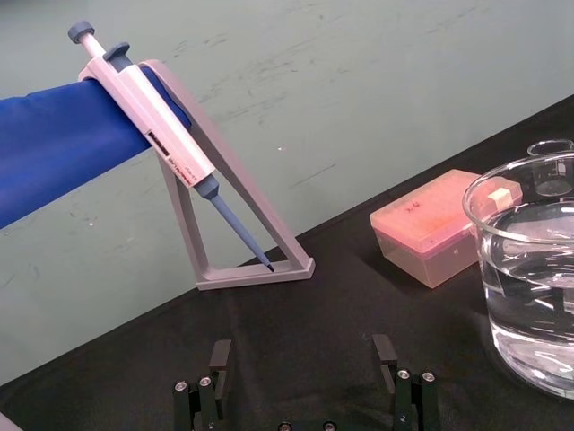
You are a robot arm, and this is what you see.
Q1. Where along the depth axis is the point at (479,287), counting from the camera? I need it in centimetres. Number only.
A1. 29.5

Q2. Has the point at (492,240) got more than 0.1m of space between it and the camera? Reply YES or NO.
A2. YES

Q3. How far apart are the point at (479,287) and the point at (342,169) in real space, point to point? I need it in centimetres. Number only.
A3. 49.6

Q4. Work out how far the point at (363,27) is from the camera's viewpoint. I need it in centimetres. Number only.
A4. 66.2

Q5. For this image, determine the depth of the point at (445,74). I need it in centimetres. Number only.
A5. 75.7

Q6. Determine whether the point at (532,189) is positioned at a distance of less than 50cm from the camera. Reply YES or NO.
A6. YES

